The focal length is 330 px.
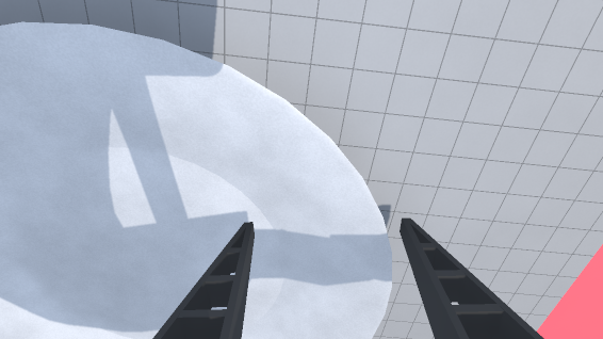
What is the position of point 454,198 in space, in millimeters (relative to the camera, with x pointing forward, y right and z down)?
(165, 74, 14)

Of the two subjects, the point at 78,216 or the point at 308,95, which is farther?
the point at 78,216

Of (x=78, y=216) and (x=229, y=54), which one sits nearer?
(x=229, y=54)

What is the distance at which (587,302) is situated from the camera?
0.674 ft

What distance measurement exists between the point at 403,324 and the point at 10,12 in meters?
0.252

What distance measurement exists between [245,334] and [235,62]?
0.169 m

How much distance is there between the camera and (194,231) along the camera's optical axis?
0.561ft

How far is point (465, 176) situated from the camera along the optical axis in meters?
0.158

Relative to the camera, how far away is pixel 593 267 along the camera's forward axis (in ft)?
0.624

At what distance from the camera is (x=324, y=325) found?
7.66 inches

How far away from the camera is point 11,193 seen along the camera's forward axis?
158mm

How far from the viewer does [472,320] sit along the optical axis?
11.0 cm

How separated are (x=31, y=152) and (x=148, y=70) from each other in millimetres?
77

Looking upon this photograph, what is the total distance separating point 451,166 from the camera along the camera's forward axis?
155 mm

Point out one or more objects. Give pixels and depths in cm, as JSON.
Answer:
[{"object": "plate", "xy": [146, 198], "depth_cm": 16.0}]

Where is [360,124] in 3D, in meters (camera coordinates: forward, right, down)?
(0.144, 0.025, -0.020)

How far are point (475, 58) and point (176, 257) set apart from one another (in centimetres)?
17.0
